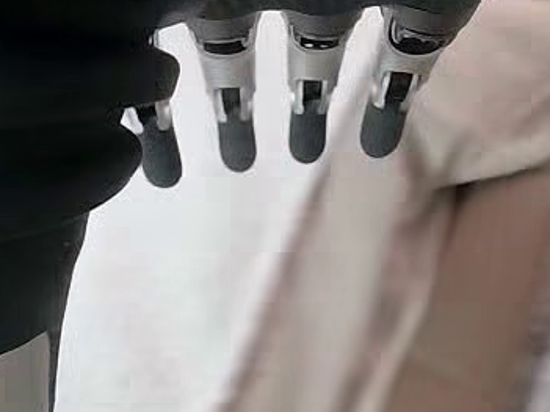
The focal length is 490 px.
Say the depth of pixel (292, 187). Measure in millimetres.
308 mm
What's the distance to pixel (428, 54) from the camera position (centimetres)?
13.4 cm
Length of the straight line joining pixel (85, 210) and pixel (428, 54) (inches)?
4.1 in
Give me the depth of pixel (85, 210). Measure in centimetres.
6.1 cm
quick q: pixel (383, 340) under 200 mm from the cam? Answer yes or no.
no
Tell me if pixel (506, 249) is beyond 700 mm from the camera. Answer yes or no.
no
